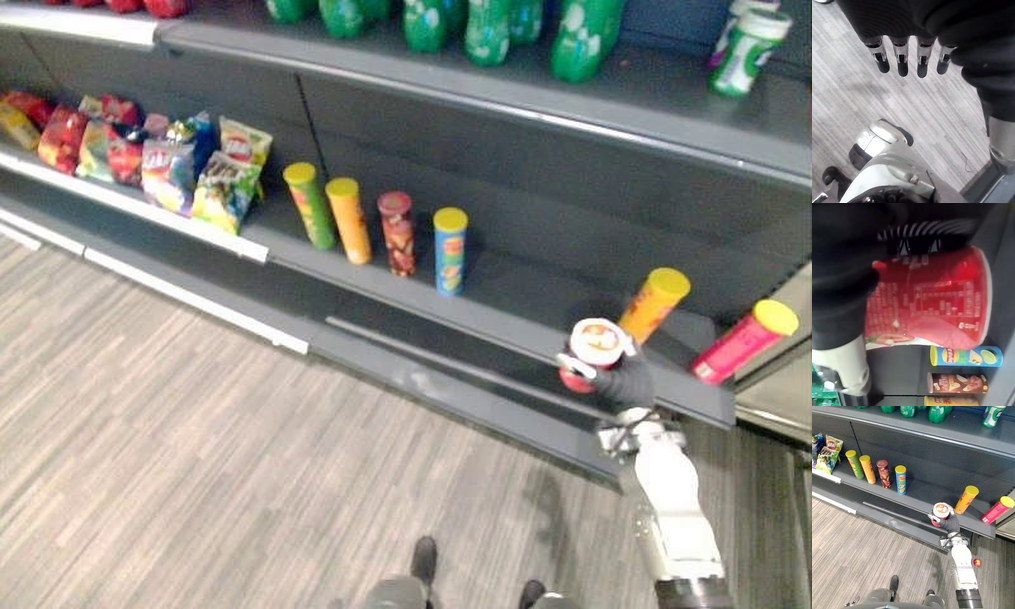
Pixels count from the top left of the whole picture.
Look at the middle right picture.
Question: Where along the depth axis is the red can @ (930, 300), counting from the camera? Report lengths in m. Roughly is fine. Just the number.
Answer: 0.08

Question: I need the depth offset of the spot at (908, 298) relative to the spot at (831, 333), please. Report lengths in m. Roughly is fine. Just the number.
Answer: 0.02

Question: I need to know: is the spot at (956, 278) nearer the camera than the spot at (969, 380) is?
Answer: Yes.

Question: How far is the spot at (866, 343) from me, looking through this camera? Report lengths in m. Roughly is fine. Just the number.
Answer: 0.09

Question: Distance of the spot at (818, 337) from camera < 0.1 m?
Answer: Yes.

